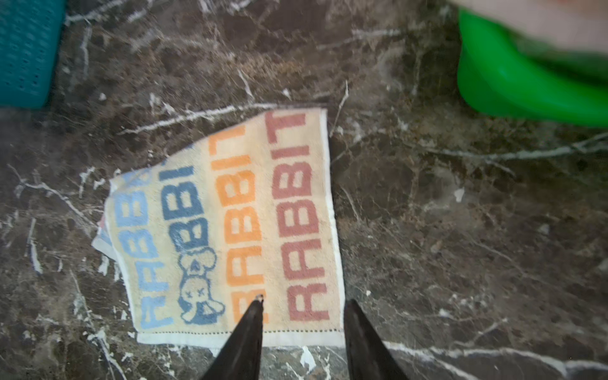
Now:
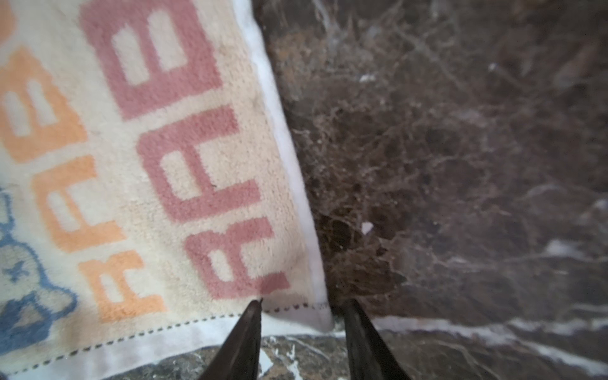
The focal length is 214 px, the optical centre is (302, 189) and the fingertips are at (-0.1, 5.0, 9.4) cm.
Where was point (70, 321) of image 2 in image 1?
[223, 318]
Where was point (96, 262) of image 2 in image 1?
[241, 292]
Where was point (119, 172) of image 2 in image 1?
[270, 255]
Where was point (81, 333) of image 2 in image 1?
[228, 325]
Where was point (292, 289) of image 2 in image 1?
[330, 320]
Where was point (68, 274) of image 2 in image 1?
[224, 296]
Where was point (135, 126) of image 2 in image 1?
[283, 239]
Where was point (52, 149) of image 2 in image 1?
[244, 241]
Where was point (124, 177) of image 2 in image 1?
[272, 257]
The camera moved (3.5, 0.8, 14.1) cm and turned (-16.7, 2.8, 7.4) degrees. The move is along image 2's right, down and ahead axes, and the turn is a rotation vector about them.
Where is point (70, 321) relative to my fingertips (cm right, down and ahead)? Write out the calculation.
Same point in image 1: (223, 318)
Lens distortion: small
Without the rotation = (223, 318) rotated by (16.7, -2.8, -7.4) degrees = (233, 254)
Shift in x = 233 - 70 = 163 px
Pixels from centre = 233 - 302 = -69 px
Depth = (focal length * move right - pixels from centre * move ahead) / shift = (214 * 3.5 - (-69) * 14.1) / 163 = (749 - (-972.9)) / 163 = 1721.9 / 163 = 10.6 cm
Right of the camera ≈ -11.5 cm
Down from the camera ≈ 6.1 cm
Offset = (right, down, depth) - fingertips = (-11.5, 6.1, 10.6) - (-0.1, 5.0, 9.4) = (-11.4, 1.1, 1.2) cm
Between the fingers? no
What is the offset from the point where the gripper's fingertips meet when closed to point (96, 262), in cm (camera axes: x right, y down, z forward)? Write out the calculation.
Same point in image 1: (241, 292)
Lens distortion: small
Without the rotation = (241, 292) rotated by (16.7, -2.8, -7.4) degrees = (245, 231)
Shift in x = 245 - 96 = 149 px
Pixels from centre = 245 - 302 = -57 px
Depth = (focal length * move right - pixels from centre * move ahead) / shift = (214 * 3.5 - (-57) * 14.1) / 149 = (749 - (-803.7)) / 149 = 1552.7 / 149 = 10.4 cm
Right of the camera ≈ -10.1 cm
Down from the camera ≈ 3.3 cm
Offset = (right, down, depth) - fingertips = (-10.1, 3.3, 10.4) - (-0.1, 5.0, 9.4) = (-10.0, -1.7, 1.0) cm
Between the fingers? no
